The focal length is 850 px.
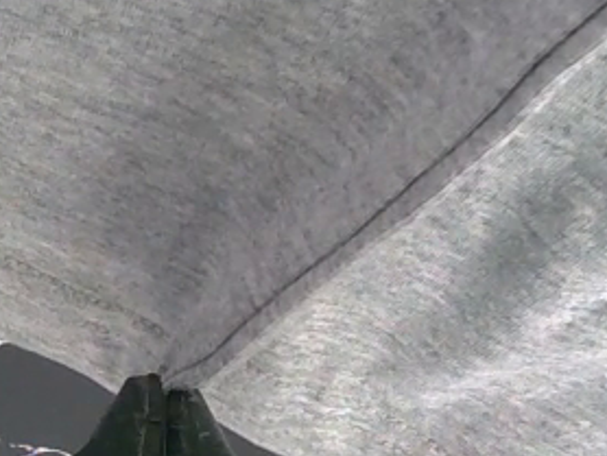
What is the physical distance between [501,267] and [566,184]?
17mm

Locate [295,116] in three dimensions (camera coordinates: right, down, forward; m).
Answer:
(-0.002, -0.017, 0.131)

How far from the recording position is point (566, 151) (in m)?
0.13

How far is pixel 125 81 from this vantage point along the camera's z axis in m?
0.13

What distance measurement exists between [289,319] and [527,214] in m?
0.04

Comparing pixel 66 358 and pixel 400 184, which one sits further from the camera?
pixel 66 358

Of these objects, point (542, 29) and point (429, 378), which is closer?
point (542, 29)

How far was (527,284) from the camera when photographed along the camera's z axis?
14.2cm

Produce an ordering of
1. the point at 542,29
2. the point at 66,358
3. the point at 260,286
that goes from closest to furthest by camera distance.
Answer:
the point at 542,29 → the point at 260,286 → the point at 66,358

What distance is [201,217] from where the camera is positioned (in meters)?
0.14

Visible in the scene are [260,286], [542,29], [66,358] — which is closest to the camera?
[542,29]

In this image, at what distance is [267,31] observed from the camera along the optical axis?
12.3 centimetres

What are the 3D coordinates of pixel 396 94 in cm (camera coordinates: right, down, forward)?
(1.3, -1.9, 12.7)

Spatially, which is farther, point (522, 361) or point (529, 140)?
point (522, 361)

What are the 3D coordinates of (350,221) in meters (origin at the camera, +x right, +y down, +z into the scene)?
(0.007, -0.001, 0.138)

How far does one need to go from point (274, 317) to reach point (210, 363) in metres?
0.02

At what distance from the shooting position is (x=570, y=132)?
12.8 centimetres

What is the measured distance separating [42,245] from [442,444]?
0.09 meters

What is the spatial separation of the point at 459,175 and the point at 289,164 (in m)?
0.03

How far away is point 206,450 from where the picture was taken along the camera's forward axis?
107 millimetres

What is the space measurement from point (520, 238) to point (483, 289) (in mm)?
11

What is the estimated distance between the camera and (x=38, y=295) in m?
0.16

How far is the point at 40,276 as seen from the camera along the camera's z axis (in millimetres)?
153
